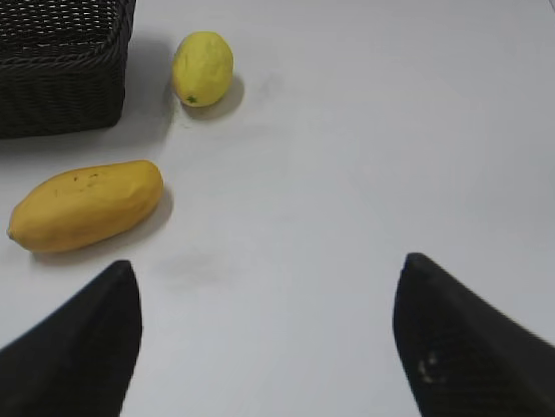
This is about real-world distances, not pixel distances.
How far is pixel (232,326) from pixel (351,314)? It's about 3.4 inches.
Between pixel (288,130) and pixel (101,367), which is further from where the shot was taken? Pixel (288,130), it's more distant.
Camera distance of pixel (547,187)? Pixel (547,187) sits about 16.7 inches away.
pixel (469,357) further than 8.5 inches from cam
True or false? false
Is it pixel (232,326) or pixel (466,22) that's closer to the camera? Going with pixel (232,326).
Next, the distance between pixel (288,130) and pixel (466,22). My estimate is 10.7 inches.
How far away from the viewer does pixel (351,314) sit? Around 14.3 inches.
